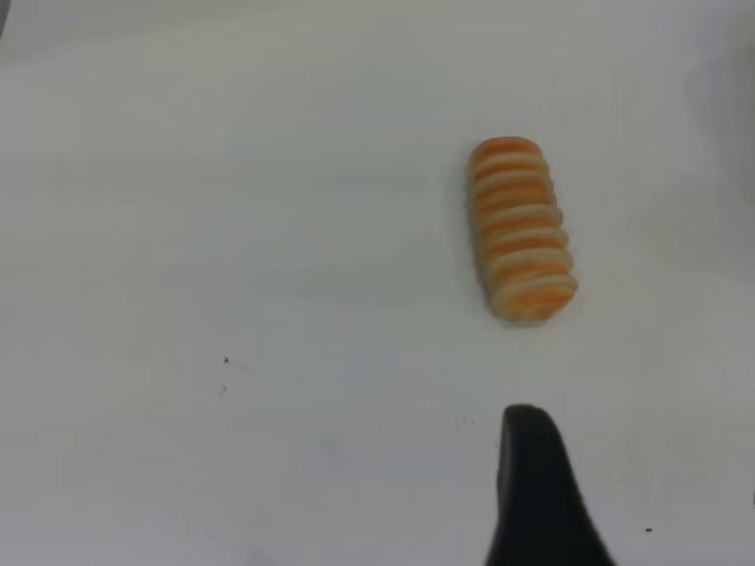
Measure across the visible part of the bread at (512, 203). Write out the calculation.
Actual size: about 14.6 cm
Endpoints: (499, 138), (536, 322)
Size in the image = sqrt((536 - 499)^2 + (322 - 138)^2) = 188 px
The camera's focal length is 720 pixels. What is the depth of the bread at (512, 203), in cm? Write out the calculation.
Distance = focal length * actual size / size in the image = 720 * 14.6 / 188 = 55.9 cm
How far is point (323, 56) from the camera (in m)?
0.62
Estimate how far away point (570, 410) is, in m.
0.50
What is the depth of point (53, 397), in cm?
49.3
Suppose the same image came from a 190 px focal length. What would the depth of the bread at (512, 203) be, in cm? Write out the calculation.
Distance = focal length * actual size / size in the image = 190 * 14.6 / 188 = 14.8 cm
